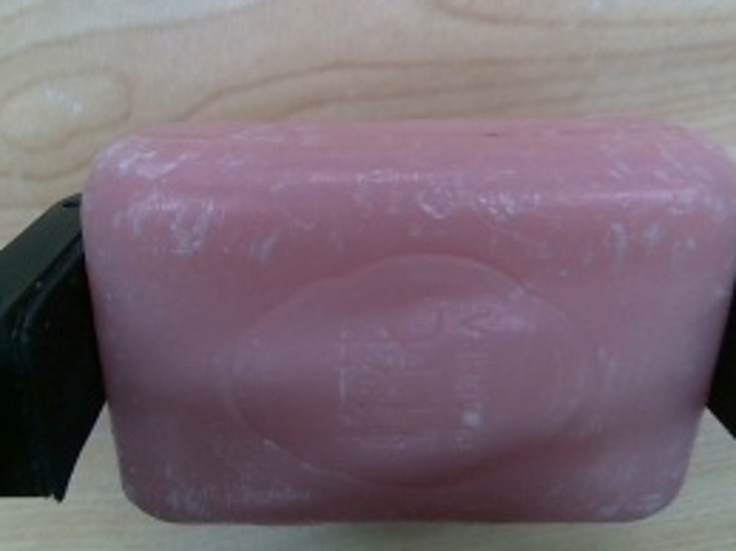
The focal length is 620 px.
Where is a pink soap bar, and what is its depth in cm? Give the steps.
Pixel: (413, 302)
Endpoints: (98, 323), (724, 318)
Span in the image = √((724 − 98)² + (323 − 318)²) = 626 px
Real span ≈ 7.6 cm
Depth = focal length × real span / span in the image = 620 × 7.6 / 626 = 7.5 cm
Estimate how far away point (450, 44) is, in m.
0.10
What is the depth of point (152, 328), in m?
0.07
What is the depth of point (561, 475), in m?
0.08
